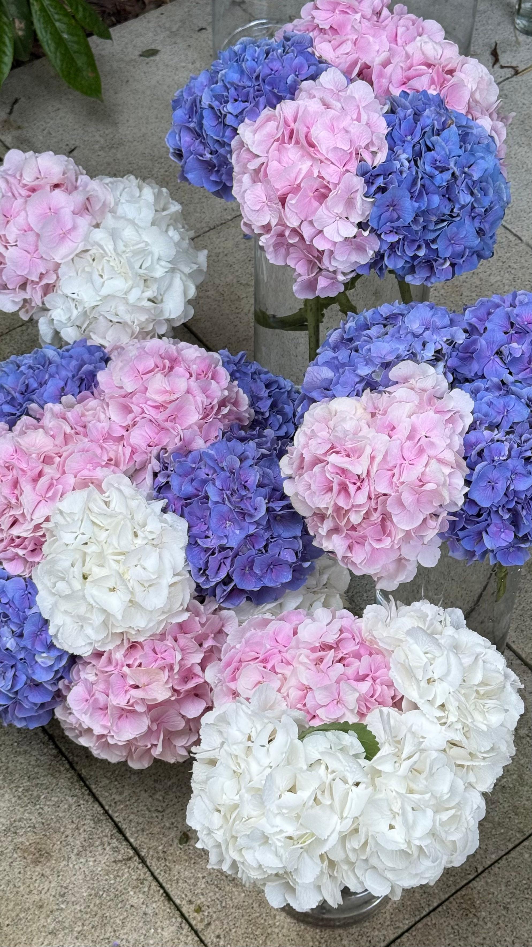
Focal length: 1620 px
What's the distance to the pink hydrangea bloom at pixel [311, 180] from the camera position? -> Around 5.1 feet.
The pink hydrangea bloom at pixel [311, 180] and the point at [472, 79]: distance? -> Around 0.7 feet.
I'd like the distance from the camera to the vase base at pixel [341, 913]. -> Around 5.2 feet.
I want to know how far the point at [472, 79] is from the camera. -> Around 5.4 feet.
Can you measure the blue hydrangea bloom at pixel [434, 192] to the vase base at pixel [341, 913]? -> Around 2.3 feet.
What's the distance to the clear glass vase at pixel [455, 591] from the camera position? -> Around 5.6 feet.
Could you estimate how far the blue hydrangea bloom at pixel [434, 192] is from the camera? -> Around 5.1 feet.
